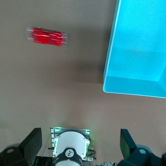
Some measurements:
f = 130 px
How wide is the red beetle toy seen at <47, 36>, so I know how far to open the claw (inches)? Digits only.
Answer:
1.9
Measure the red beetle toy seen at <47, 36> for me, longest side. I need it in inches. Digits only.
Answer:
5.3
